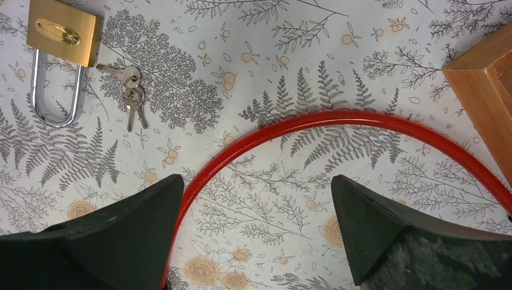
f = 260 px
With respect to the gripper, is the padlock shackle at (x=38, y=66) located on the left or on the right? It's left for the padlock shackle at (x=38, y=66).
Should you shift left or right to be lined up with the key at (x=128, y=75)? Left.
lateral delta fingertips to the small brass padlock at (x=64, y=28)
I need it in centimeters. 16.6 cm left, more or less.
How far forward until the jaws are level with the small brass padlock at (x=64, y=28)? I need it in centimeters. Roughly 14.0 cm.
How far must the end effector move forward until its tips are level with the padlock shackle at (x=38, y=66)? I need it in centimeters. About 13.6 cm along the axis.
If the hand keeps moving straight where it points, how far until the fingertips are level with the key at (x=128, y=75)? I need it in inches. Around 4.9 in forward.
